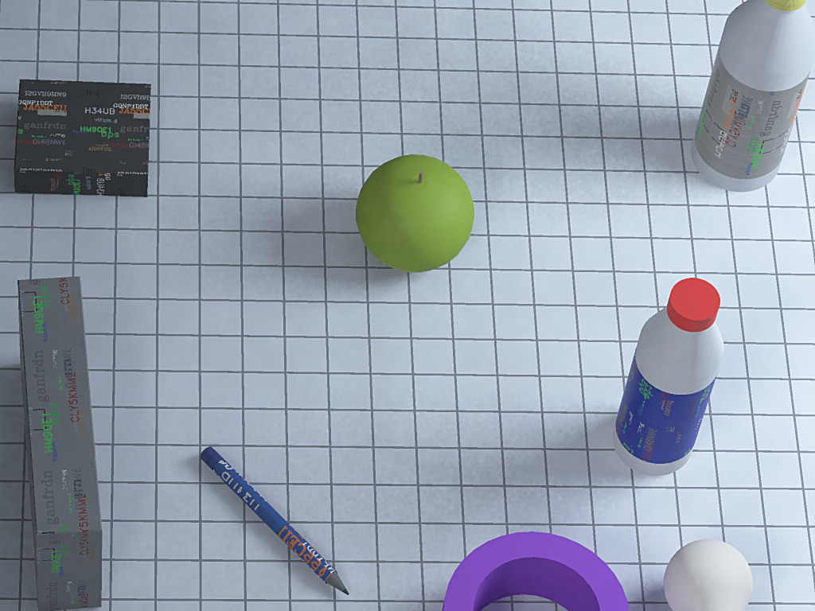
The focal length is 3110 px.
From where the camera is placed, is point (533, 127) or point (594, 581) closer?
point (594, 581)

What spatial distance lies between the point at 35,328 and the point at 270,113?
29.4 centimetres

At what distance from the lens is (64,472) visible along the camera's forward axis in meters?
1.803

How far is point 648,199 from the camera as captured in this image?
2065 mm

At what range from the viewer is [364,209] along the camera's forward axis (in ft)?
6.495

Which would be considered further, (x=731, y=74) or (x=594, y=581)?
(x=731, y=74)

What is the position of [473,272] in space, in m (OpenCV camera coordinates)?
(0.043, -0.021, 2.021)

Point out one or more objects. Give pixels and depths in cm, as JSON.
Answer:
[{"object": "box", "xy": [60, 444], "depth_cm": 181.3}, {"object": "pen", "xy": [272, 519], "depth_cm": 189.7}]

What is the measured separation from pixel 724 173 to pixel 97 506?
515mm

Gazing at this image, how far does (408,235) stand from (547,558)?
239 mm

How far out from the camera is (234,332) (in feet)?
6.494

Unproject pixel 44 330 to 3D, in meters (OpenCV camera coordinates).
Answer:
(-0.217, 0.015, 1.855)

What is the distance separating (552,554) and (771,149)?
1.138 ft

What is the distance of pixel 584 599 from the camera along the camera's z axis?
1.863 meters

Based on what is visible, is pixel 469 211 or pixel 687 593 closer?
pixel 687 593

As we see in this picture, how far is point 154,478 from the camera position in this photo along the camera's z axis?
1916 millimetres

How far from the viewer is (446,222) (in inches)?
77.48

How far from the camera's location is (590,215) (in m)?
2.054
